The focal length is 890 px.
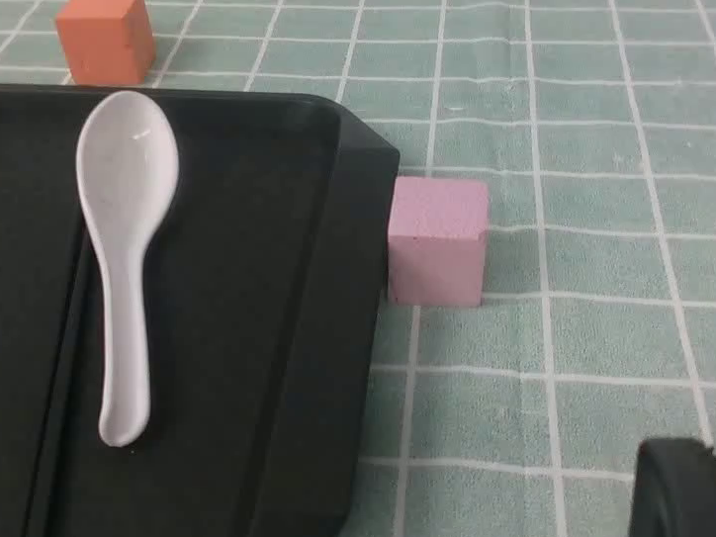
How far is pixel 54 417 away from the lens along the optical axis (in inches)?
11.24

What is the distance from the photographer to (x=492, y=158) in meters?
0.40

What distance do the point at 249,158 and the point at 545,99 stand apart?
149 millimetres

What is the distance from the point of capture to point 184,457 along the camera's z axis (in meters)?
0.27

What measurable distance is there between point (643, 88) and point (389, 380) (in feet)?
0.73

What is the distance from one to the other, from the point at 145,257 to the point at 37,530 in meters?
0.12

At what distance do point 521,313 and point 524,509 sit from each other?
8.2 centimetres

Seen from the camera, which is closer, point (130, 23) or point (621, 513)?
point (621, 513)

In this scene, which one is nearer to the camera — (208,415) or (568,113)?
(208,415)

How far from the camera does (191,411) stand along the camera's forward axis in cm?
28.6

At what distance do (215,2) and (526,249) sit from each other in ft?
0.84

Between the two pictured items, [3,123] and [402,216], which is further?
[3,123]

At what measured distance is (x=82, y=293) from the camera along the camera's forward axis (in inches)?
12.78

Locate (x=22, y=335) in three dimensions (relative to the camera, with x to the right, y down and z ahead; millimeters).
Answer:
(-117, 23, 311)

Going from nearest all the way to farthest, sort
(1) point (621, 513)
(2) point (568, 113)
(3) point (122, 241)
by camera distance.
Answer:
(1) point (621, 513) → (3) point (122, 241) → (2) point (568, 113)

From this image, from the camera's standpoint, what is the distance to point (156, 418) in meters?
0.28

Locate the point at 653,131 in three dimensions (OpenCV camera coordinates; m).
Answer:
(0.135, -0.063, 0.412)

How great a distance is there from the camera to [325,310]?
11.31 inches

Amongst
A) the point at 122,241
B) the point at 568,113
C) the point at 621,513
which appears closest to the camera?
the point at 621,513

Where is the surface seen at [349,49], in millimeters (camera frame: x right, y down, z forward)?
(-4, -114, 468)

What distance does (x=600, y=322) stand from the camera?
1.060 ft

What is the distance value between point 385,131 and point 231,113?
0.231 feet

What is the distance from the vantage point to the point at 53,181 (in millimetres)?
375
